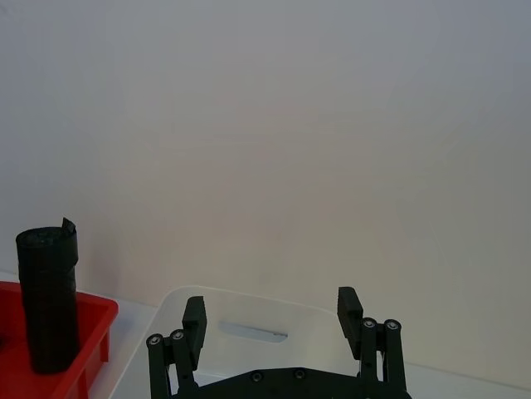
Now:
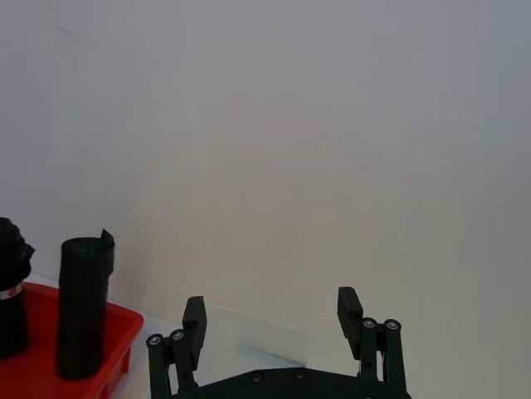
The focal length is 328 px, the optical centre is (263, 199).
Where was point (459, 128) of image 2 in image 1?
[422, 85]
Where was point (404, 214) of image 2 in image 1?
[373, 178]
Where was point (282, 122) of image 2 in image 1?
[243, 91]
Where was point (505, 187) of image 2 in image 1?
[469, 143]
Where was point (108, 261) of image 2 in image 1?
[71, 250]
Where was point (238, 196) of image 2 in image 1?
[204, 172]
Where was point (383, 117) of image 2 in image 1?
[346, 79]
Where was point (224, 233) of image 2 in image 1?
[194, 211]
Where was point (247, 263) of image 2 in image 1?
[221, 240]
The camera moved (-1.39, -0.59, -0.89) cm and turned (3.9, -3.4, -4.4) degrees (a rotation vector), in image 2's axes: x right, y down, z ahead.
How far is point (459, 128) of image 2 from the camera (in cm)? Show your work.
Match in image 1: (422, 85)
Lens distortion: small
Corrected for the turn = (422, 85) rotated by (-3.9, 3.4, 4.4) degrees = (451, 120)
Disparity in x = 451 − 459 = -8 px, too small to triangulate
Estimated depth ≈ 32.8 cm
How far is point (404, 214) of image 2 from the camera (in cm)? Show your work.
Match in image 1: (373, 178)
Lens distortion: small
Corrected for the turn = (373, 178) rotated by (-3.9, 3.4, 4.4) degrees = (395, 210)
Disparity in x = 395 − 404 = -9 px, too small to triangulate
Estimated depth ≈ 36.7 cm
